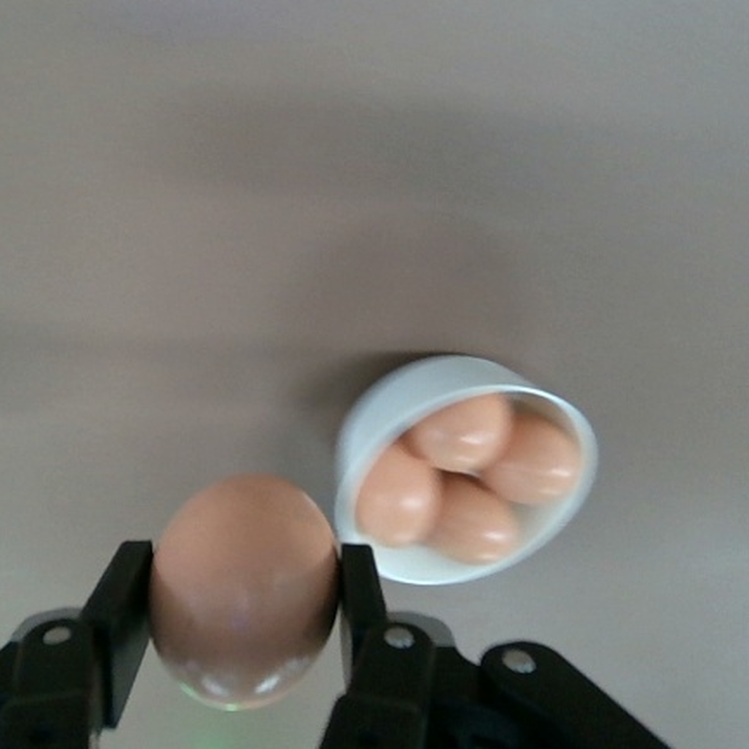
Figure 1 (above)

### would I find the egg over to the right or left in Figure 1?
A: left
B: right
A

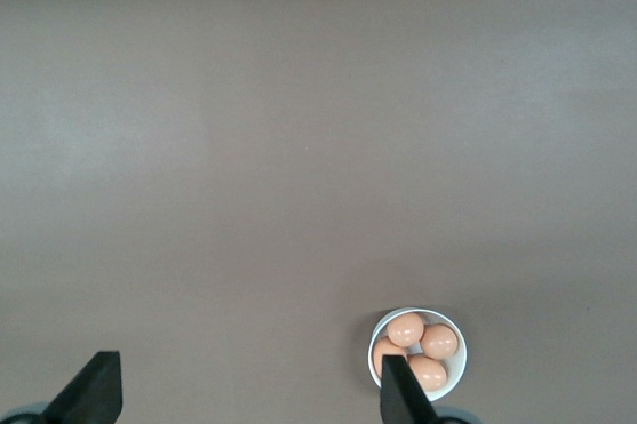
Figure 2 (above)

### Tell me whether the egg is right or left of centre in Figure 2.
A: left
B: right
B

